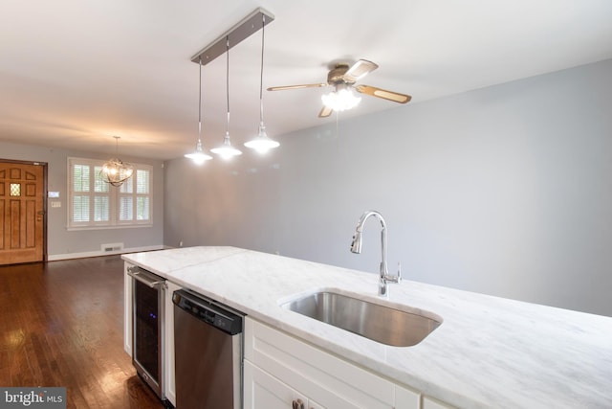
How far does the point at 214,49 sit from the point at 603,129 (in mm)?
3191

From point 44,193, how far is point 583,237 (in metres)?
8.62

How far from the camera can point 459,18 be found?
1812mm

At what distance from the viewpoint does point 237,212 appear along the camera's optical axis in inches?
223

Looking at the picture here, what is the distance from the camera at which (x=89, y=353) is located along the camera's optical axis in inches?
97.7

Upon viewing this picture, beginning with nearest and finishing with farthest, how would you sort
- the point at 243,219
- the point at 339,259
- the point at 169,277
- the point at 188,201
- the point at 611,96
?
the point at 169,277 < the point at 611,96 < the point at 339,259 < the point at 243,219 < the point at 188,201

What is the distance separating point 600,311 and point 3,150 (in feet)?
29.7

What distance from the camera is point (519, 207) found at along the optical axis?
107 inches

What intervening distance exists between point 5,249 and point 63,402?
18.5 feet

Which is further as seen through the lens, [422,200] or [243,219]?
[243,219]

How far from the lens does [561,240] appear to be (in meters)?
2.52

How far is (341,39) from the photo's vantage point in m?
2.03

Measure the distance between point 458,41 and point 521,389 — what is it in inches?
86.7

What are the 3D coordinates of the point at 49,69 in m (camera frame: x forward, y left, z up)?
(2.46, 2.21, 1.16)

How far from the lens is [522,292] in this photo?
271 centimetres

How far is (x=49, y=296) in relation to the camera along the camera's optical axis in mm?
3869

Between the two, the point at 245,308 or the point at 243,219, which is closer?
the point at 245,308

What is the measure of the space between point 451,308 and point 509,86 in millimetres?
2573

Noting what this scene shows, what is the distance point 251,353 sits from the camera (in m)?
1.25

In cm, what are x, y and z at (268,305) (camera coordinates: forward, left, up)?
(127, 17, -45)

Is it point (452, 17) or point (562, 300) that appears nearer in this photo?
point (452, 17)

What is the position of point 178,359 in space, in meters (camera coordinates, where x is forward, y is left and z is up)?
(1.63, 0.73, -0.88)

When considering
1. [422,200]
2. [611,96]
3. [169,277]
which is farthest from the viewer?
[422,200]
